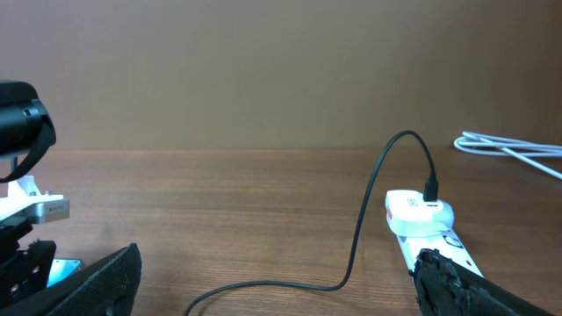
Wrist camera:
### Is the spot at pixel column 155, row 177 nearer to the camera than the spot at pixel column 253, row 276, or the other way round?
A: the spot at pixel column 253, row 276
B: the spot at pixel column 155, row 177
A: the spot at pixel column 253, row 276

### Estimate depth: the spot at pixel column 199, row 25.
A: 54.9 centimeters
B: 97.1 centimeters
A: 54.9 centimeters

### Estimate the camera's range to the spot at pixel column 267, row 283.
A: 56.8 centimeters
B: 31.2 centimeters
B: 31.2 centimeters

